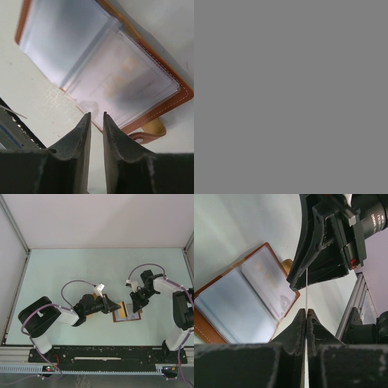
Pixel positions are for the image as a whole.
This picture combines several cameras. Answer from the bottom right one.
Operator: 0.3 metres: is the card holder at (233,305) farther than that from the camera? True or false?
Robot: false
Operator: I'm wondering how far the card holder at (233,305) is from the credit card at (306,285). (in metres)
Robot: approx. 0.094 metres
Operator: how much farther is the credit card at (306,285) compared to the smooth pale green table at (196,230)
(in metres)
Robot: approx. 0.038 metres
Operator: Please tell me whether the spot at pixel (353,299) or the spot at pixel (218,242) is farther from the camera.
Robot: the spot at pixel (353,299)
